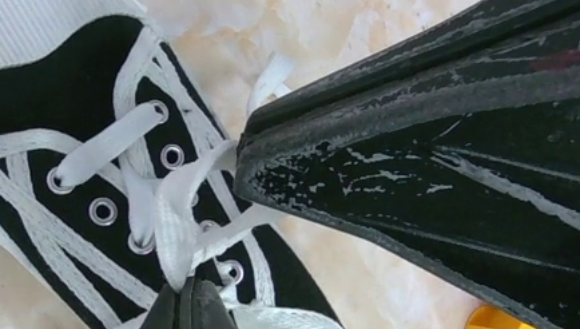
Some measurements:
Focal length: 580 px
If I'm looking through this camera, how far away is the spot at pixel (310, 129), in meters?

The spot at pixel (310, 129) sits about 0.103 m away.

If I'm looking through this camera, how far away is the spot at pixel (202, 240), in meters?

The spot at pixel (202, 240) sits about 0.173 m away.

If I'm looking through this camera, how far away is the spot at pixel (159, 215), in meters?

The spot at pixel (159, 215) sits about 0.160 m away.

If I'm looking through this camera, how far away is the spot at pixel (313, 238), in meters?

The spot at pixel (313, 238) sits about 0.282 m away.

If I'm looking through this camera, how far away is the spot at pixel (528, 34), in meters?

The spot at pixel (528, 34) sits about 0.096 m away.

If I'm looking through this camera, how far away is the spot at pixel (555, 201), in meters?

The spot at pixel (555, 201) sits about 0.101 m away.

